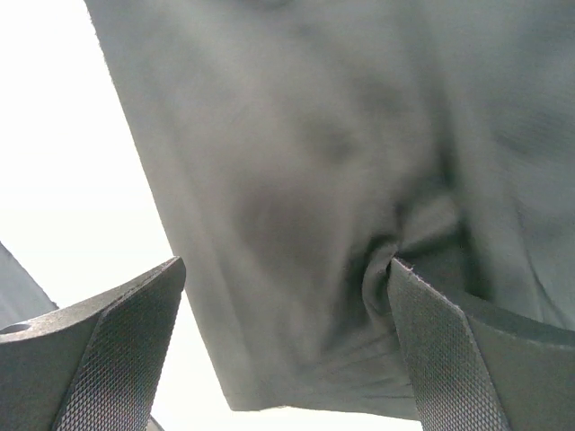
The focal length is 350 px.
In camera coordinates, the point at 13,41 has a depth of 8.7 in.
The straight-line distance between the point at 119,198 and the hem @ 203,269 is 3.0 in.
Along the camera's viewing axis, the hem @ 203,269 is 7.4 in out.
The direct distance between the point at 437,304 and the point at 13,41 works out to 11.2 in.
